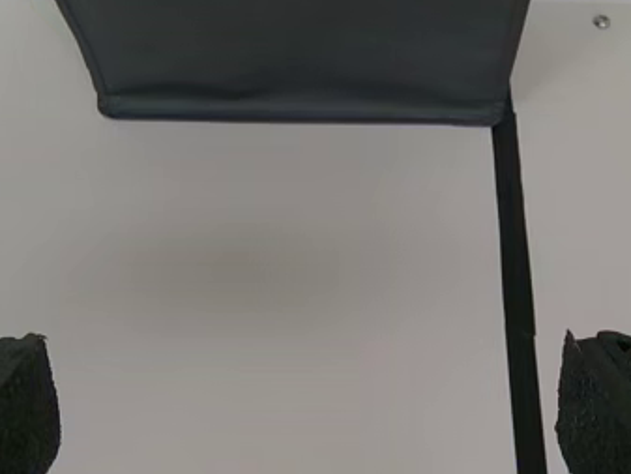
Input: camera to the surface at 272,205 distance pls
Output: 515mm.
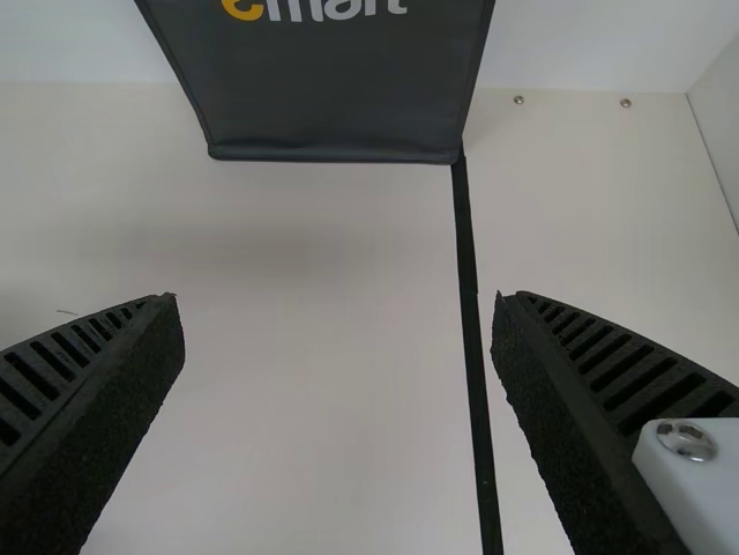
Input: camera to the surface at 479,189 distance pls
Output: 523mm.
